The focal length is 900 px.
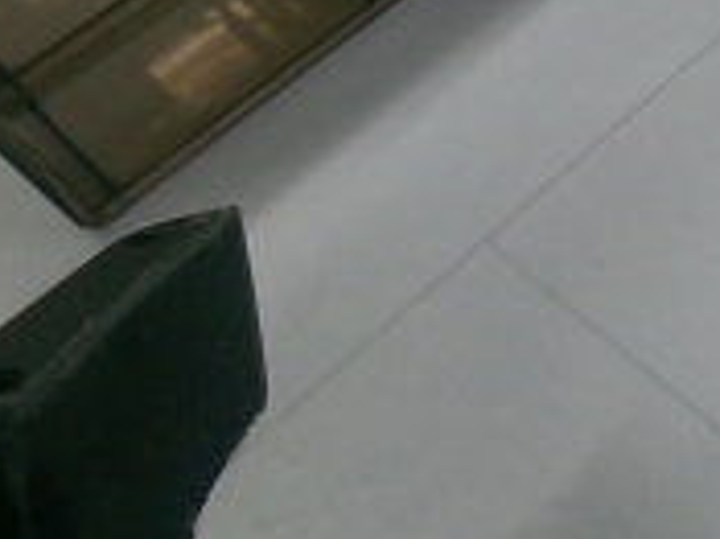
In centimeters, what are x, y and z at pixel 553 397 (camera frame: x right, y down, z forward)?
(3.3, 2.2, 15.1)

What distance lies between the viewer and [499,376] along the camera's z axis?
0.513ft

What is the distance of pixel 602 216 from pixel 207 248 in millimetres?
96

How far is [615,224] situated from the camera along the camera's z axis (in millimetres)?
165

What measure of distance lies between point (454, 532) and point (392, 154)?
0.08m

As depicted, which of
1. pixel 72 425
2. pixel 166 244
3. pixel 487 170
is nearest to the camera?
pixel 72 425

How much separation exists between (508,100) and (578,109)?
1.6 cm

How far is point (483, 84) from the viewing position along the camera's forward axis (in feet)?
0.64

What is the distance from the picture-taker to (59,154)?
19.2 cm

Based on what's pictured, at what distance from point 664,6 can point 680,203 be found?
0.176ft

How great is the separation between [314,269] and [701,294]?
0.08 metres

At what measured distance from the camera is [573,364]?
152 mm

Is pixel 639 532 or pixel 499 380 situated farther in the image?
pixel 499 380

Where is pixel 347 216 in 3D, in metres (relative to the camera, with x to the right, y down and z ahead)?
(-0.002, -0.011, 0.188)

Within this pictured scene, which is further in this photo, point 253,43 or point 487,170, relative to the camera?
point 253,43

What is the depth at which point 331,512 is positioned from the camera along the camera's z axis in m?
0.15

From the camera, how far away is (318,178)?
0.643 ft

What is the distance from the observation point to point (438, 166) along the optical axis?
0.19 meters

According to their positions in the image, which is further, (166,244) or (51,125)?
(51,125)

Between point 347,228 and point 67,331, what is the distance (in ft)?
0.36

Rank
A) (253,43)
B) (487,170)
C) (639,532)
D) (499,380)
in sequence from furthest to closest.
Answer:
(253,43) → (487,170) → (499,380) → (639,532)

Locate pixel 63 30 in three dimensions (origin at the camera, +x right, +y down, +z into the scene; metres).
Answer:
(-0.052, -0.043, 0.181)

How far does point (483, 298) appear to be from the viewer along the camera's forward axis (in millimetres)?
166
